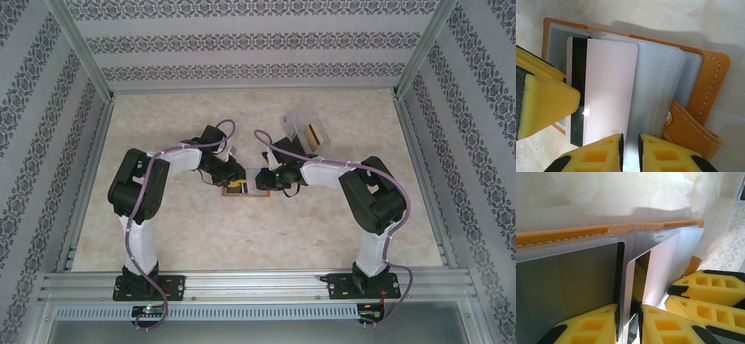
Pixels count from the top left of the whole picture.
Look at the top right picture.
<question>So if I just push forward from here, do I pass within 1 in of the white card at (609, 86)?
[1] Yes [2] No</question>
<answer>[2] No</answer>
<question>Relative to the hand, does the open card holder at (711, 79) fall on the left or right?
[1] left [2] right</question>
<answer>[2] right</answer>
